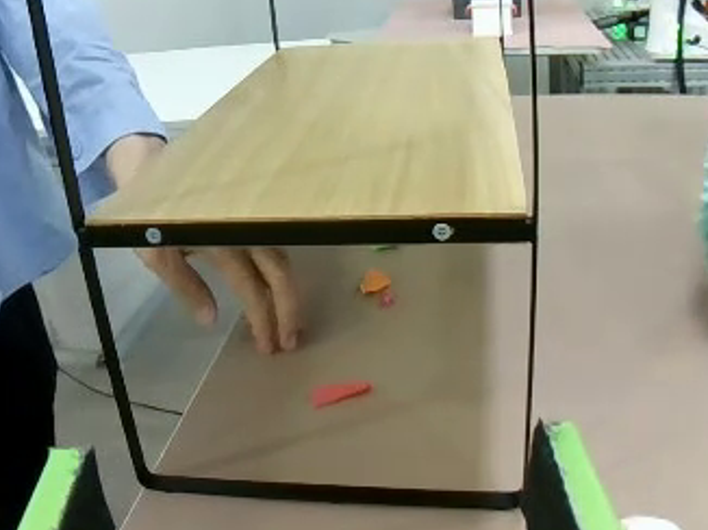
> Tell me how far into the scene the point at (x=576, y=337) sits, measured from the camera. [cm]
52.0
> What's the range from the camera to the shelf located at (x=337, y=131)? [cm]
43.5
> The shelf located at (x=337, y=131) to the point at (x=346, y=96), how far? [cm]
7.8
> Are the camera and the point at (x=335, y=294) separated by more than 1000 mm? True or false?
false
